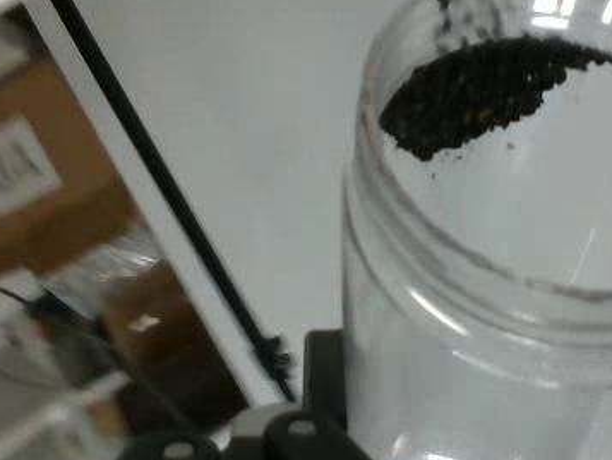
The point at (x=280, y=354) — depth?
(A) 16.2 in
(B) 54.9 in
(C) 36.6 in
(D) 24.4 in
C

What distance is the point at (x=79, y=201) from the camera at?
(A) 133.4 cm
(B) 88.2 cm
A

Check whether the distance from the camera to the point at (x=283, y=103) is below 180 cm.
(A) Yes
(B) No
A

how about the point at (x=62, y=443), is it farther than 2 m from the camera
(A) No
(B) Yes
B

